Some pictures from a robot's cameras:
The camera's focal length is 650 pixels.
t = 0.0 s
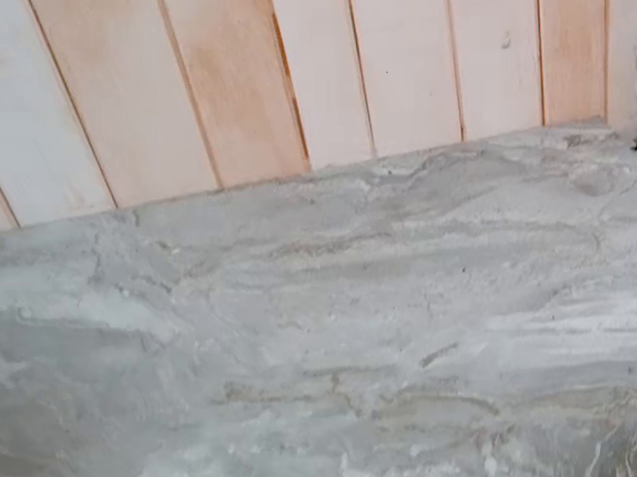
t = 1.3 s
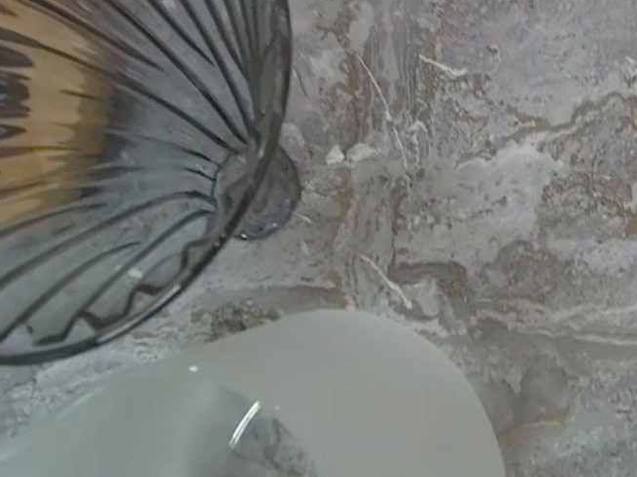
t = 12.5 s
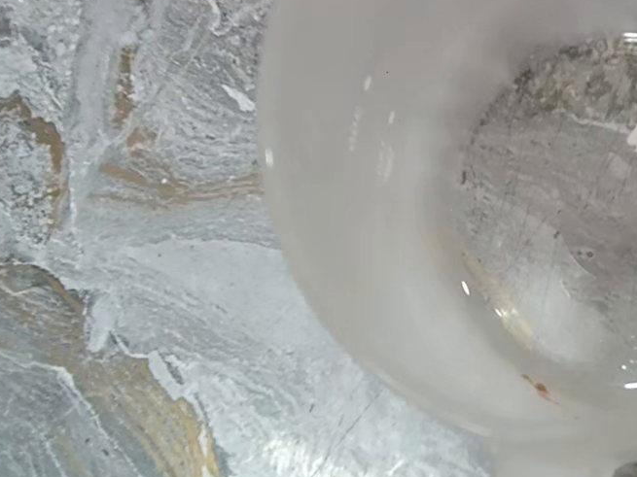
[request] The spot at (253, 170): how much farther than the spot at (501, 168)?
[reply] Approx. 1.4 inches.
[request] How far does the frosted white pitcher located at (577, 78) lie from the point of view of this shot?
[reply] Approx. 5.9 inches.
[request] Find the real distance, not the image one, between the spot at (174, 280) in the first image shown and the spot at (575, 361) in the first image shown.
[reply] Approx. 9.9 inches.
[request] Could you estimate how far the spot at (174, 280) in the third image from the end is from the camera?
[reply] Approx. 17.6 inches.
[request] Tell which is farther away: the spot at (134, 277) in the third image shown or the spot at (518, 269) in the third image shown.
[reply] The spot at (134, 277) in the third image shown.
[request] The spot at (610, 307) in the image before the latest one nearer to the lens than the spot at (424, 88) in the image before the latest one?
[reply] Yes.
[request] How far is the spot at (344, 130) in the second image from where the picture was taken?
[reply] Approx. 8.9 inches.
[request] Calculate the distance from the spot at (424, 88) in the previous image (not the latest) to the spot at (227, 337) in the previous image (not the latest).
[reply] Approx. 3.9 inches.
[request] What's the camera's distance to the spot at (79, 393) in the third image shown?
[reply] Approx. 8.4 inches.
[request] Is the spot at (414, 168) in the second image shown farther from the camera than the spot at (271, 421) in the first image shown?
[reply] No.
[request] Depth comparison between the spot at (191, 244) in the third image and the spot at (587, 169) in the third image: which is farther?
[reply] The spot at (191, 244) in the third image.
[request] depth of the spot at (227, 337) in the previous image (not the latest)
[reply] Approx. 9.1 inches.
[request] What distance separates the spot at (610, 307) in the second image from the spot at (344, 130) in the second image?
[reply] Approx. 4.0 inches.
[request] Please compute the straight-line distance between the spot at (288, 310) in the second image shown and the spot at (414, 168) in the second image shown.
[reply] Approx. 2.3 inches.
